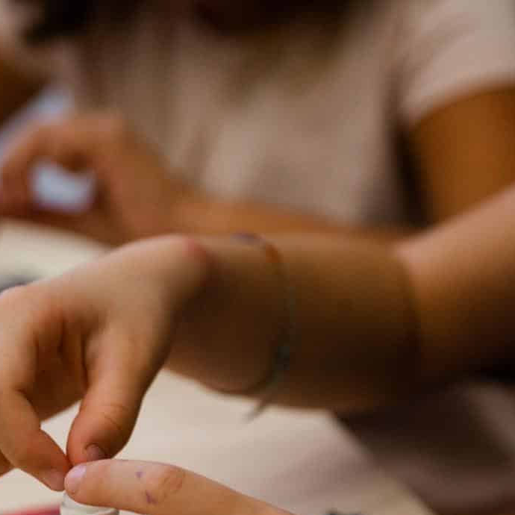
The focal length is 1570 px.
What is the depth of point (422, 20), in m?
0.85
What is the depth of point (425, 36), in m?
0.85
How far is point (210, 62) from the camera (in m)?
0.93
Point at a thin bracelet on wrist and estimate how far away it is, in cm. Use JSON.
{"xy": [282, 331], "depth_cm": 64.1}
